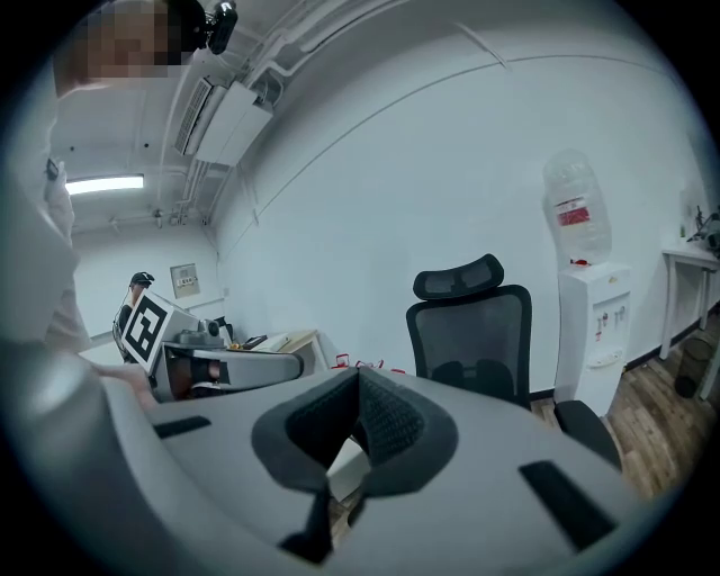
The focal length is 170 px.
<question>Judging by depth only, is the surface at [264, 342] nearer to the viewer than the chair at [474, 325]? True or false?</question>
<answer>False</answer>
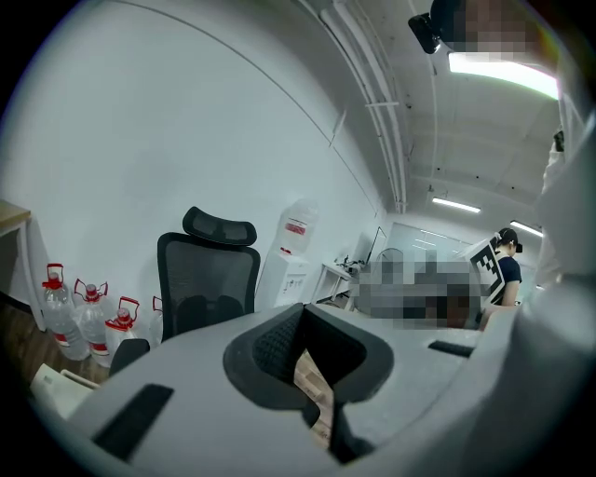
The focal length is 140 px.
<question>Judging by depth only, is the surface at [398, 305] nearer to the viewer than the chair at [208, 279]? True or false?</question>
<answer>True</answer>
